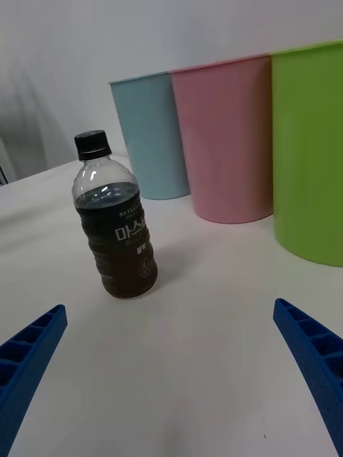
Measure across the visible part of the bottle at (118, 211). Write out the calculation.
Actual size ≈ 6.2 cm
Opposite edges: (82, 221), (141, 206)
Size in the image = √((141 − 82)² + (221 − 206)²) = 61 px
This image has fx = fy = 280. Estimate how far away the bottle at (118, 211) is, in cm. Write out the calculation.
Distance = focal length × actual size ÷ size in the image = 280 × 6.2 ÷ 61 = 28.5 cm
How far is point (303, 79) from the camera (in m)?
0.248
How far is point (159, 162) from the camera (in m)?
0.518
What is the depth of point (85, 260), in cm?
41.7
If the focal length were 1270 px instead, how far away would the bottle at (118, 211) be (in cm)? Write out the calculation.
Distance = focal length × actual size ÷ size in the image = 1270 × 6.2 ÷ 61 = 129.1 cm
